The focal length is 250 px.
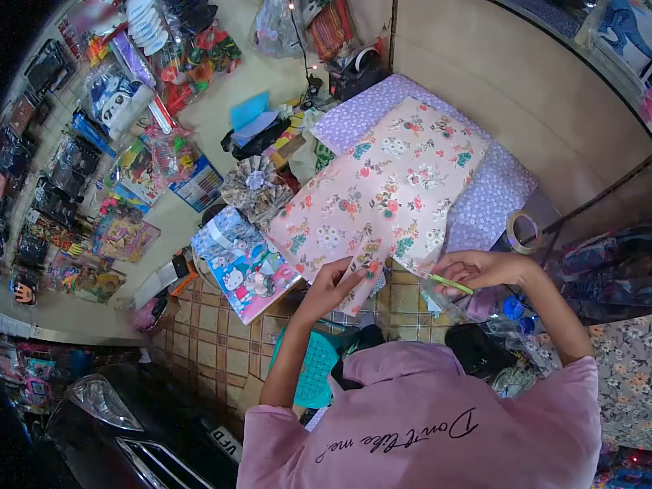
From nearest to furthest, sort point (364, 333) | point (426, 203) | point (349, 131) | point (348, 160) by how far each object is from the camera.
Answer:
1. point (426, 203)
2. point (348, 160)
3. point (349, 131)
4. point (364, 333)

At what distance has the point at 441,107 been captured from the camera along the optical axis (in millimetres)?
531

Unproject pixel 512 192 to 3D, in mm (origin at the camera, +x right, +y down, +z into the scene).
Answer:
(428, -122, 456)

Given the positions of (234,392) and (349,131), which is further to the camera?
(234,392)

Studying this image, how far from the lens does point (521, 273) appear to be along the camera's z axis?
0.271 metres

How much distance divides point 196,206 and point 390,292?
132.4 cm

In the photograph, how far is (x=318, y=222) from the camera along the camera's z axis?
45.5cm

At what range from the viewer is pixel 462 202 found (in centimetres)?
46.8

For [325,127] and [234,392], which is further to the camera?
[234,392]

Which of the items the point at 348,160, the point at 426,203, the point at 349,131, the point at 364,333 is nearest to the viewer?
the point at 426,203

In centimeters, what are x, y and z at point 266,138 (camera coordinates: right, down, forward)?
(-30.3, -51.6, 113.3)

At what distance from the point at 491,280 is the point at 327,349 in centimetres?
71.8

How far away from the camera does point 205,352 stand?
58.17 inches

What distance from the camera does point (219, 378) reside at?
1.429m

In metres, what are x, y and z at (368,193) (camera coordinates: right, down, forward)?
(0.072, -0.088, 0.424)

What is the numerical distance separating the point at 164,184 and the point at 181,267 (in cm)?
76.0

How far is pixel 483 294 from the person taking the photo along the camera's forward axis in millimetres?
728

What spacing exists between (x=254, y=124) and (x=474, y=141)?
1053 mm

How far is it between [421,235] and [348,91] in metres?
0.429

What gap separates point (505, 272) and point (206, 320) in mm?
1728

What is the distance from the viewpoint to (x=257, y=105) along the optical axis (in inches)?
45.98

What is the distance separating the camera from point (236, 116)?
1167 mm
